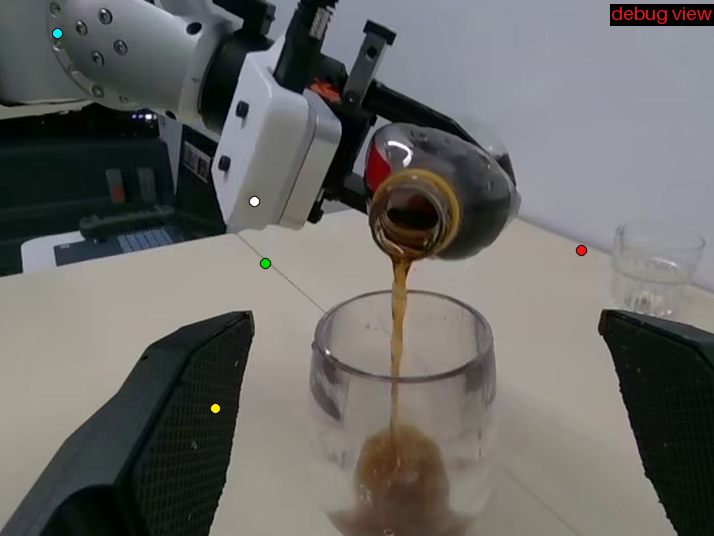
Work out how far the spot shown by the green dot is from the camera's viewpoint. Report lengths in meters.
Approx. 0.668 m.
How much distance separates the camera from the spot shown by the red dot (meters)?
Approx. 0.722 m.
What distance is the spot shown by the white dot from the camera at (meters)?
Approx. 0.186 m.
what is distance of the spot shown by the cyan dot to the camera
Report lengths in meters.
Approx. 0.228 m.
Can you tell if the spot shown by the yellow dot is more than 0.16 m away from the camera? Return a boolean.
False
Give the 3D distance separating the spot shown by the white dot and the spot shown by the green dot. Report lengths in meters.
Approx. 0.489 m.
